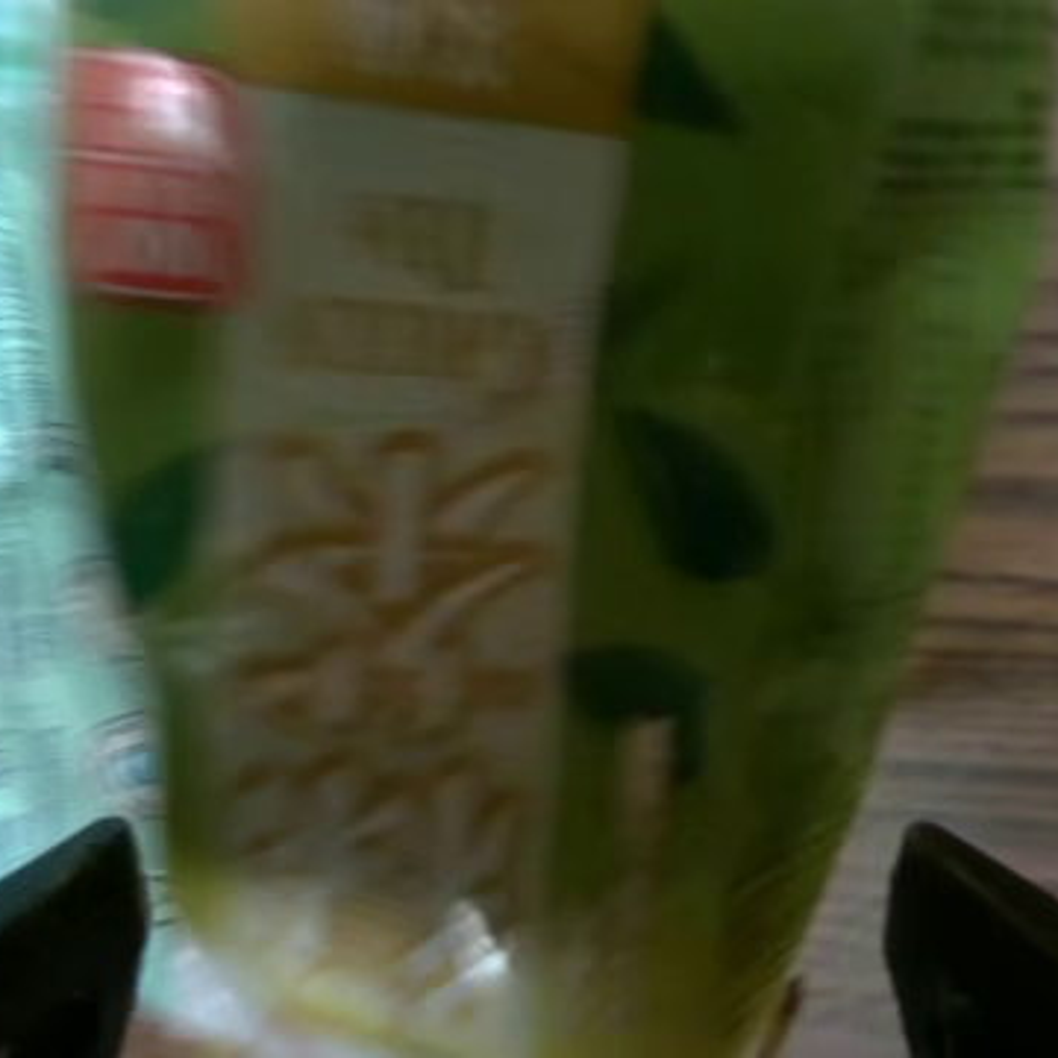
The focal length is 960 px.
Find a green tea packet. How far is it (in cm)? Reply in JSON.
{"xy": [542, 342], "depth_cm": 7.7}
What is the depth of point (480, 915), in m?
0.089
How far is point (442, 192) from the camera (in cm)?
7.3
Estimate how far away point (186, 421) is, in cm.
7.6
